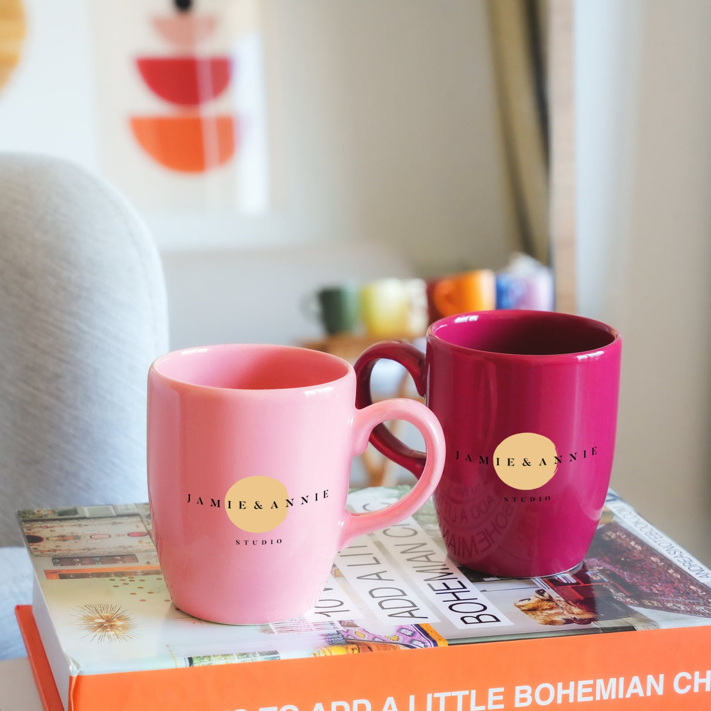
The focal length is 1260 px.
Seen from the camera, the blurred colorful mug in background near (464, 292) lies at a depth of 7 feet.
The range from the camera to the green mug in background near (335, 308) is 7 feet.
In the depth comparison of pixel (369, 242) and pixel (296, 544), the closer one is pixel (296, 544).
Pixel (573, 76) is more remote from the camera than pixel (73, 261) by 2 feet.
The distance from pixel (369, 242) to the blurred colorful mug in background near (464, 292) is 1 foot.
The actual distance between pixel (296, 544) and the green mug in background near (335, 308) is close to 4 feet.
